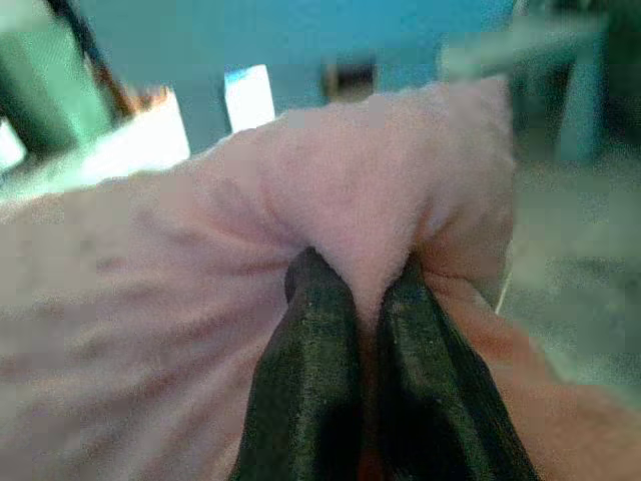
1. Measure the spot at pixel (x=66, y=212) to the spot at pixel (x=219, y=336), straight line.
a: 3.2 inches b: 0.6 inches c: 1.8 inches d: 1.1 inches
a
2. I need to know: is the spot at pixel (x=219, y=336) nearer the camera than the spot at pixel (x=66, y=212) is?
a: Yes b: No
a
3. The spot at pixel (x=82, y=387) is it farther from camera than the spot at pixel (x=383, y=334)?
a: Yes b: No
a
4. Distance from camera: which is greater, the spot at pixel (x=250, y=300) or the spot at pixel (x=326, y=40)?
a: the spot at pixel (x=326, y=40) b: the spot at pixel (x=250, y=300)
a
